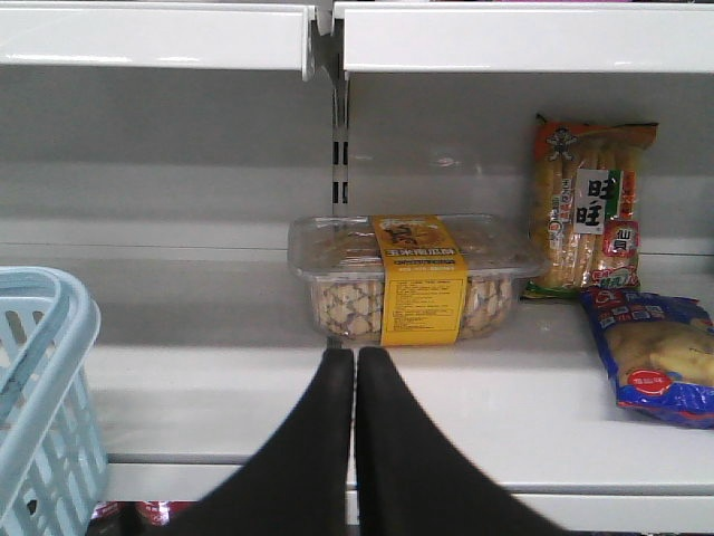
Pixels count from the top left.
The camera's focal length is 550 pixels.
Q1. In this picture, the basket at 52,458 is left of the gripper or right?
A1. left

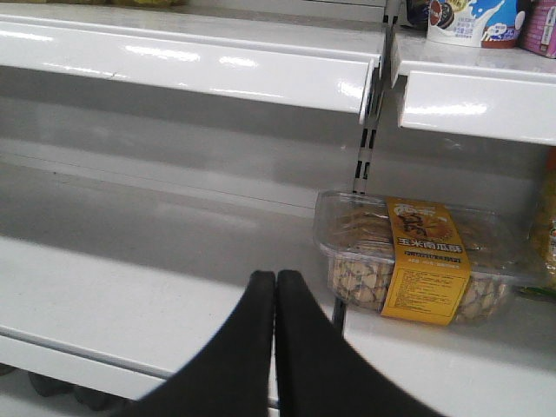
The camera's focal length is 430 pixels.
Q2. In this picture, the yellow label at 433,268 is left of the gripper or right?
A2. right

